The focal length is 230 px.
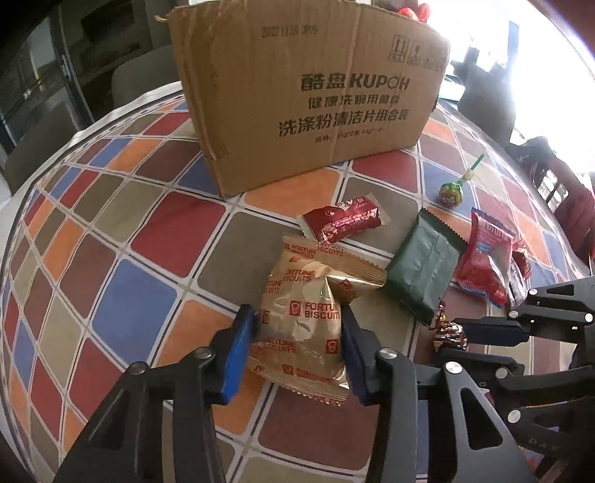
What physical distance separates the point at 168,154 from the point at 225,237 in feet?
0.487

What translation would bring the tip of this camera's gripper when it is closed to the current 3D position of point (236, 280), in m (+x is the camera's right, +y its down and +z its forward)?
(-0.038, -0.017, 0.015)

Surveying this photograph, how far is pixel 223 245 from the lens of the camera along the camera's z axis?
0.519ft

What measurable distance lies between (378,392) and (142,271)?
0.556 feet

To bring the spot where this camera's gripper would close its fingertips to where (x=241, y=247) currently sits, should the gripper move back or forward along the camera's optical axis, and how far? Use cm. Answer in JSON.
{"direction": "forward", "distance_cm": 2.7}

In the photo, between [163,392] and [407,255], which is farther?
[407,255]

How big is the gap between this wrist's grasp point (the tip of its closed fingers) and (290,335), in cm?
3.1

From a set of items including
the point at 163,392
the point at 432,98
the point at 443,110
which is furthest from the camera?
the point at 443,110

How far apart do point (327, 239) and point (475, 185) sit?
0.718 feet

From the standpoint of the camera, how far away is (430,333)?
0.127 m

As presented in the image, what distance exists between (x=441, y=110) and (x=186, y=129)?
0.449m

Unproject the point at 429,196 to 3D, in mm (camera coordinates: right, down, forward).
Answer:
(129, -54, 187)

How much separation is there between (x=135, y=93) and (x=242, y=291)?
0.587 m

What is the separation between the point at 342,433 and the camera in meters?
0.099

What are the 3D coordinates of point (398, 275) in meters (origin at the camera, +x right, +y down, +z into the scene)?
(0.066, 0.014, 0.136)

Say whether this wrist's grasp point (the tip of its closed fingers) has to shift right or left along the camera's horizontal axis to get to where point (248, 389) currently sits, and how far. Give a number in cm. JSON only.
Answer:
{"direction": "left", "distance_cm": 2.6}

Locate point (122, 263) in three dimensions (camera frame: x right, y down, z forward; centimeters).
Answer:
(-14.0, 0.9, 14.9)

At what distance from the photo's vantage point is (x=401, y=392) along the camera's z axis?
0.056 m

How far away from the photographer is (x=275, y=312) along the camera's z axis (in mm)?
107

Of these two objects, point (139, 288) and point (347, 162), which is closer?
point (139, 288)

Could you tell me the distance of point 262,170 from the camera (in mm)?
166

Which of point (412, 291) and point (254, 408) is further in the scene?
point (412, 291)

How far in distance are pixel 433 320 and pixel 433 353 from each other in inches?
0.94

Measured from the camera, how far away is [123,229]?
16.5cm

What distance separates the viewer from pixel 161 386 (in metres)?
0.061

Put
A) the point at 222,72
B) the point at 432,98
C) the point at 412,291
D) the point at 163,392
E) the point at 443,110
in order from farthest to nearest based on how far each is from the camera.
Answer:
the point at 443,110 > the point at 432,98 > the point at 412,291 > the point at 222,72 > the point at 163,392

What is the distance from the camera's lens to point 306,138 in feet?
0.513
